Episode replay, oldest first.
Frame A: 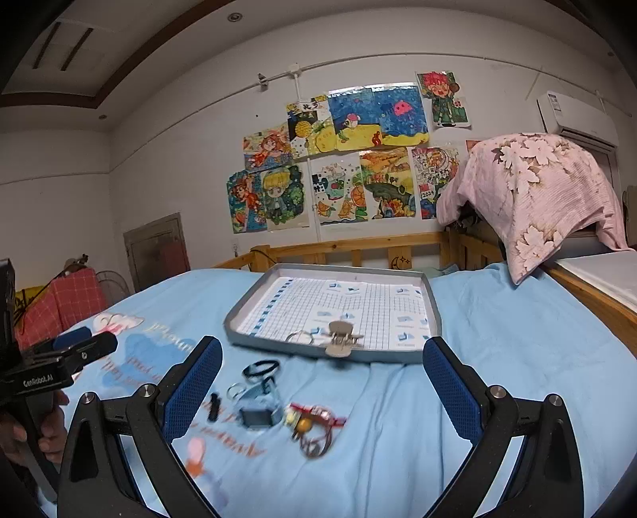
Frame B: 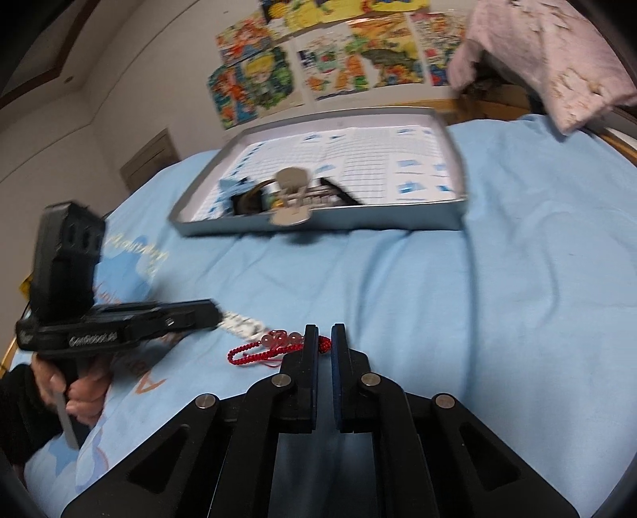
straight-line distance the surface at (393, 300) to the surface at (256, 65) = 1.308m
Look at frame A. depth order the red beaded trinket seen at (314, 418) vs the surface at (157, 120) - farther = The surface at (157, 120)
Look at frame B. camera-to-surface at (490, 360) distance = 0.072m
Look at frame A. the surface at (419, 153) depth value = 1.075m
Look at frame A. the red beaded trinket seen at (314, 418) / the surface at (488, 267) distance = 0.508m
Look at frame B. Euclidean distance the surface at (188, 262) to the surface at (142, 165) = 2.002m
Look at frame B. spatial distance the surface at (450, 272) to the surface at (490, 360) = 0.067m
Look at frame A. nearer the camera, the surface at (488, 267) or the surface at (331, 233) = The surface at (488, 267)
